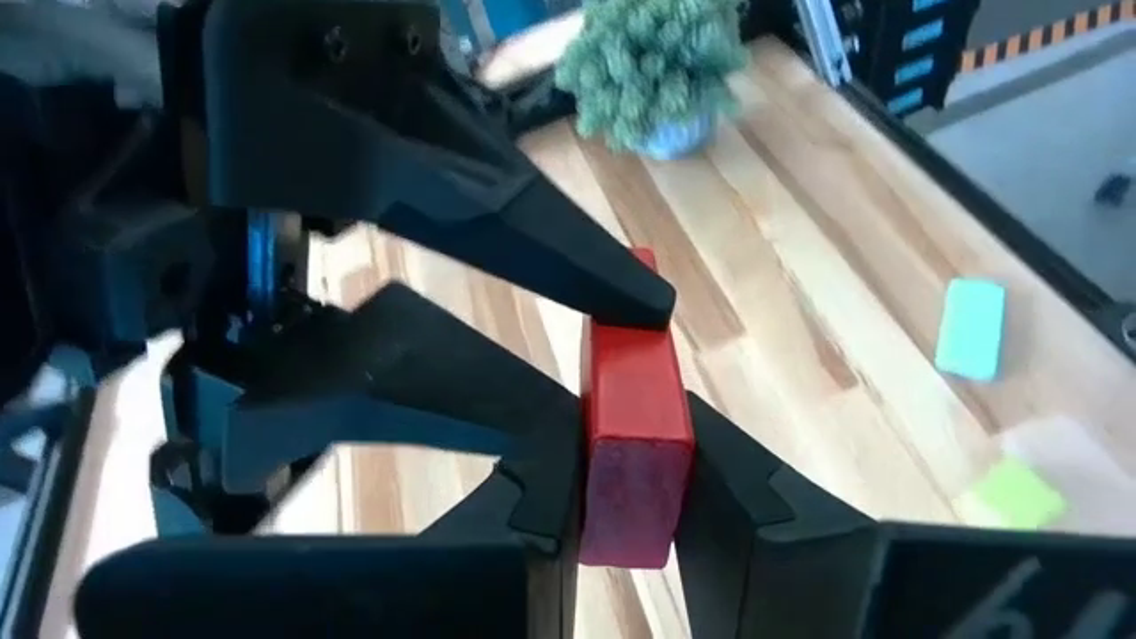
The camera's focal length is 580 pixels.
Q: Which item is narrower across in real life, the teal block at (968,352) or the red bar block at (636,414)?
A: the red bar block
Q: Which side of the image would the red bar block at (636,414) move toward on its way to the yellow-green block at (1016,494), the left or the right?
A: right
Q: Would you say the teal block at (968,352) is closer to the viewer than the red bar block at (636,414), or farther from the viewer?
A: farther
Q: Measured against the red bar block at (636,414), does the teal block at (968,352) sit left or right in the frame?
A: right
